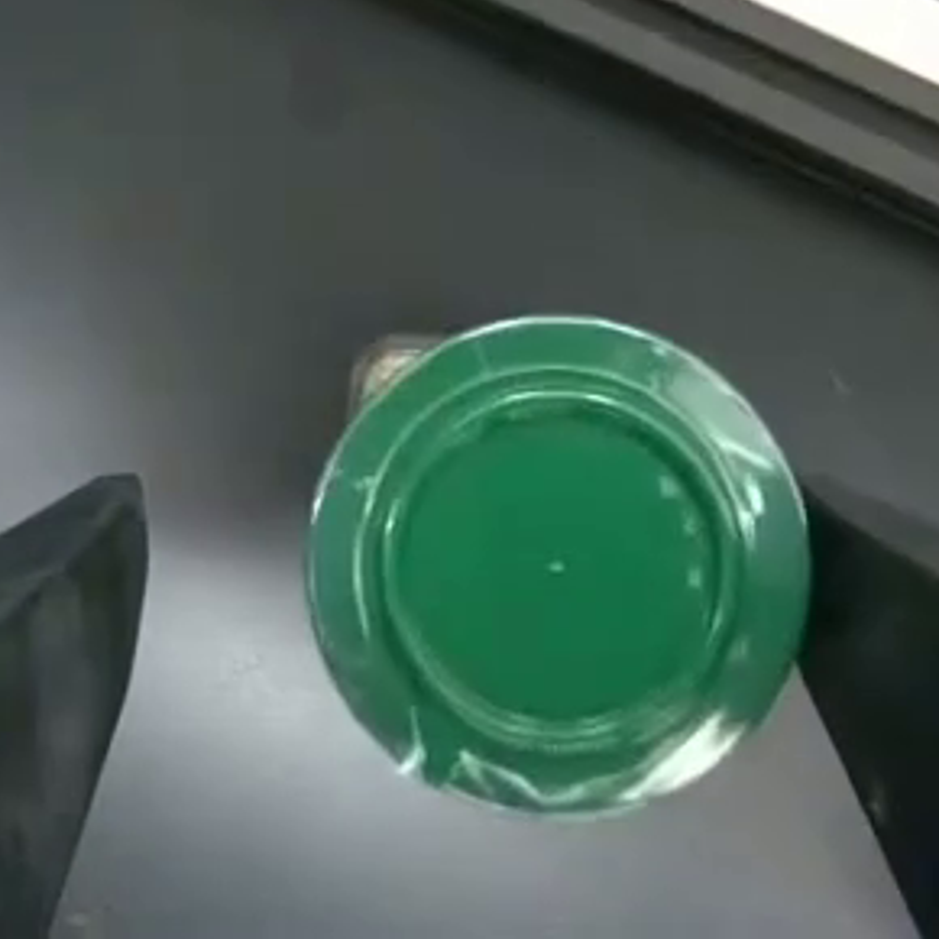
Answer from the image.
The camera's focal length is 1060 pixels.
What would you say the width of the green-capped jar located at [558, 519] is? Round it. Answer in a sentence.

From the image, the width of the green-capped jar located at [558, 519] is estimated at 4 cm.

